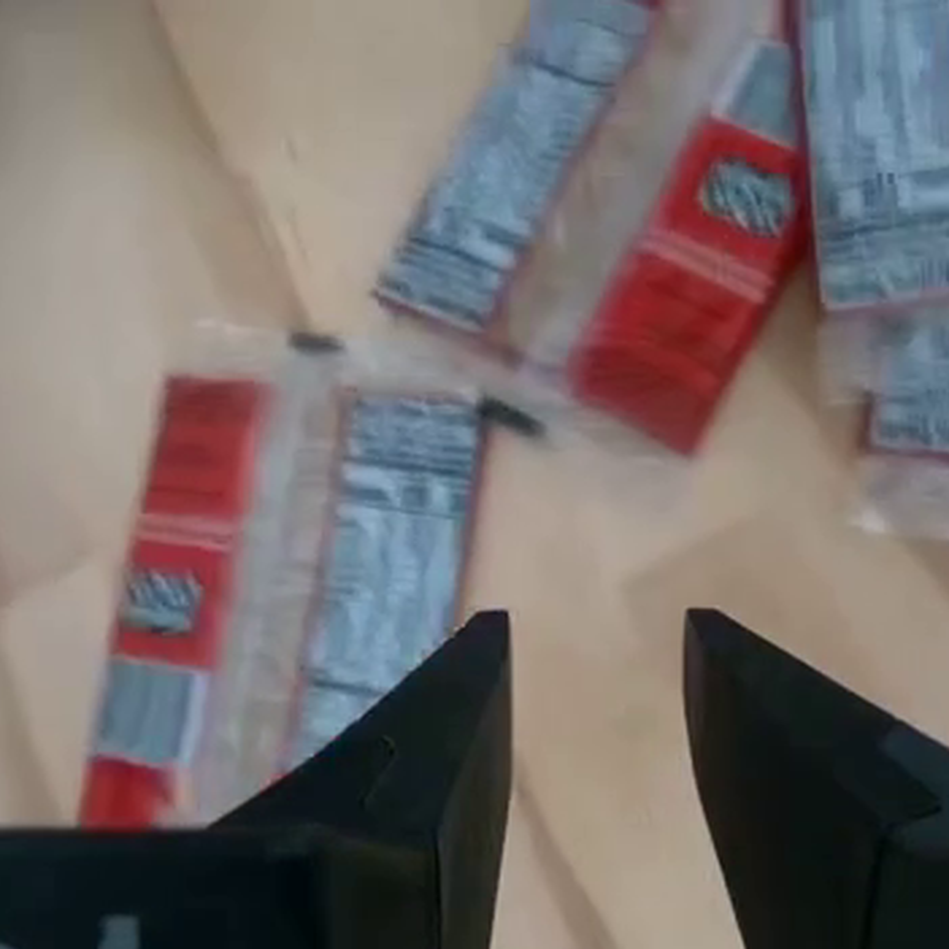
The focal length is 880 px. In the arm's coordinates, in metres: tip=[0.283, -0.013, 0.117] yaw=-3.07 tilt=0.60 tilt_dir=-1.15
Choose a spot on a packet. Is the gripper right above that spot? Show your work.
Packet: pixel (290, 579)
Spot straight below the gripper: (674, 655)
Gap right in the image ≈ -0.107 m
Gap up in the image ≈ 0.022 m
Image right, in the arm's axes = (cos(yaw), sin(yaw)) = (cos(-3.07), sin(-3.07)) = (-0.997, -0.072)
Image up, in the arm's axes = (-sin(yaw), cos(yaw)) = (0.072, -0.997)
Move = gap right · image right + gap up · image up = -0.107 · (-0.997, -0.072) + 0.022 · (0.072, -0.997) = (0.108, -0.014) m
Goal = tip + move = (0.283, -0.013) + (0.108, -0.014) = (0.391, -0.027) m
Length of the move = √(0.108² + (-0.014)²) = 0.109 m
Lined up (within 0.02 m)? 0.109 ≥ 0.02, so no
